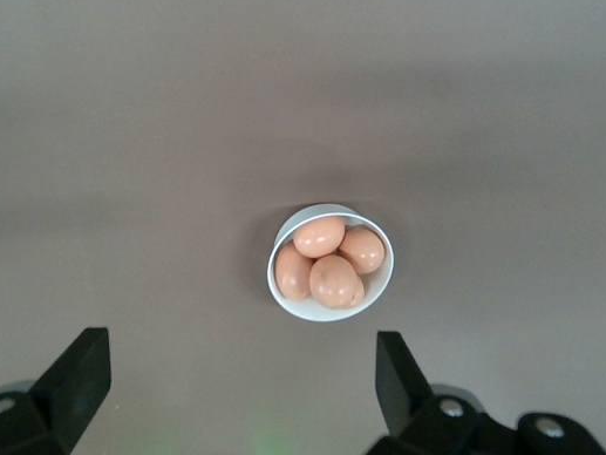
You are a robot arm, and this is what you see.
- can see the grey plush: no
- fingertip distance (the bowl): 27 centimeters
